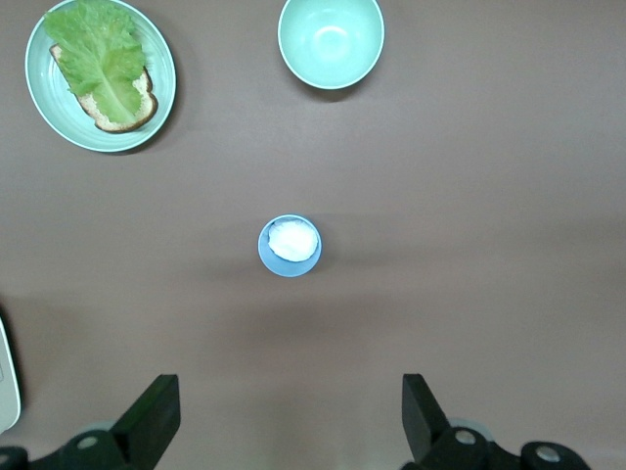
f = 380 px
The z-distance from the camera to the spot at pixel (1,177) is 22.0 in.
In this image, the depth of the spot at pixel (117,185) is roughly 22.2 in.
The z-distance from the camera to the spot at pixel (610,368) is 24.9 in.
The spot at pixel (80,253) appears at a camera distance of 22.9 in.
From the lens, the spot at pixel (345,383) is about 24.8 in away.
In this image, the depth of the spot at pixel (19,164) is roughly 21.9 in.
